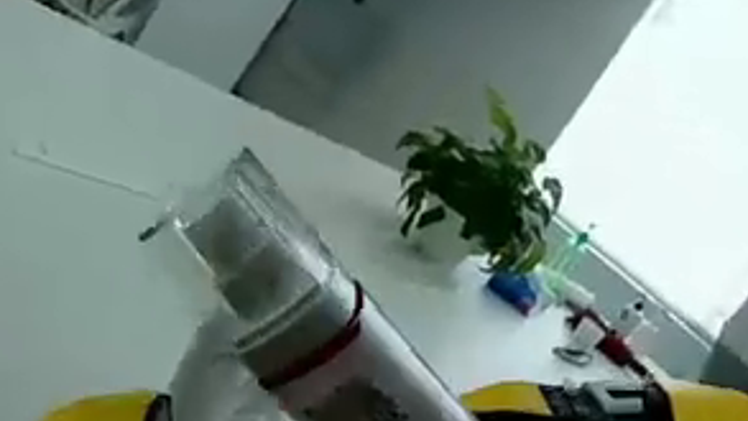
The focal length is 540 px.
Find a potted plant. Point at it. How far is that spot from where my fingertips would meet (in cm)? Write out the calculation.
Where the fingertips would meet: at (401, 354), depth: about 12.4 cm
Potted plant: at (471, 197), depth: about 110.6 cm
Ahead = object depth - fingertip depth = 110.6 - 12.4 = 98.2 cm
Right of the fingertips: about 12.4 cm
Down from the fingertips: about 5.7 cm
Total distance = sqrt(ahead^2 + right^2 + down^2) = sqrt(98.2^2 + 12.4^2 + 5.7^2) = 99.1 cm
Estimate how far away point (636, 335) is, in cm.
149.9
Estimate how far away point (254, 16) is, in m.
3.061
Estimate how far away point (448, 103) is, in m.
3.111
